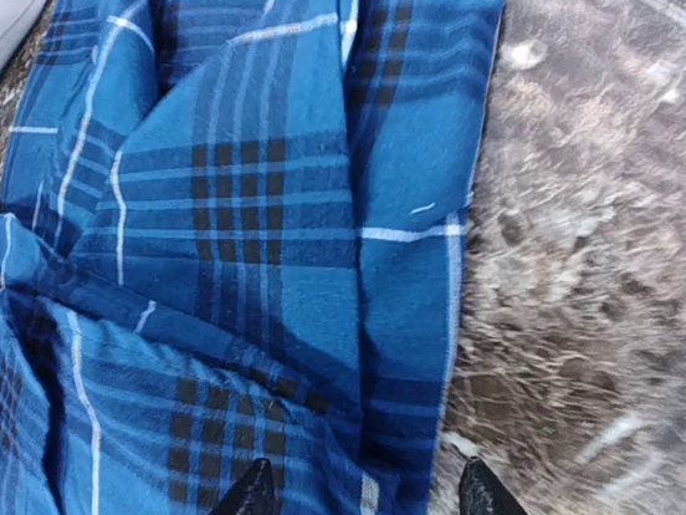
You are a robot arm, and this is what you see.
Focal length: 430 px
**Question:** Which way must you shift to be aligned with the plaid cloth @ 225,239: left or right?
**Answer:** In the photo, the plaid cloth @ 225,239 is found to the left of the gripper.

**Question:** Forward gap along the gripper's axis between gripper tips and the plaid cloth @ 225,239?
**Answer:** Ignoring sideways offset, the plaid cloth @ 225,239 is ahead of the fingertips along the gripper's axis by 5.6 cm.

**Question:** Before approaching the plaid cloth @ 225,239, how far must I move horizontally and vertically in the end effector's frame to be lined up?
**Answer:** To line the gripper up with the plaid cloth @ 225,239 in its own frame, it should move 4.4 cm to the left and 3.9 cm up.

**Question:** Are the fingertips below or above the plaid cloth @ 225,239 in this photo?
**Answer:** The fingertips appear below the plaid cloth @ 225,239 in the photo.

